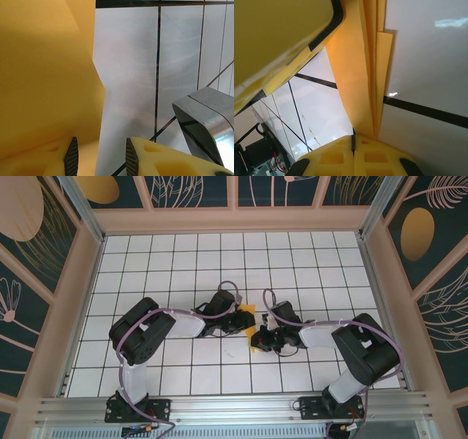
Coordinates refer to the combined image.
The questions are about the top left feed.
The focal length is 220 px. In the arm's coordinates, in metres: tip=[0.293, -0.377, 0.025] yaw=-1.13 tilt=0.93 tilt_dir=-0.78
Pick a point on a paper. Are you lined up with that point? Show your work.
Paper: at (9, 42)
Going straight down, the gripper lands at: (86, 141)
Offset right in the picture ≈ -0.032 m
Offset up in the picture ≈ 0.046 m
Picture right, in the arm's axes = (cos(yaw), sin(yaw)) = (cos(-1.13), sin(-1.13)) = (0.427, -0.904)
Picture up, in the arm's axes = (-sin(yaw), cos(yaw)) = (0.904, 0.427)
Move = offset right × picture right + offset up × picture up = -0.032 × (0.427, -0.904) + 0.046 × (0.904, 0.427) = (0.028, 0.049) m
Target = tip + move = (0.293, -0.377) + (0.028, 0.049) = (0.321, -0.328) m
Distance to move = √(0.028² + 0.049²) = 0.056 m
Lined up (within 0.02 m)? 0.056 ≥ 0.02, so no
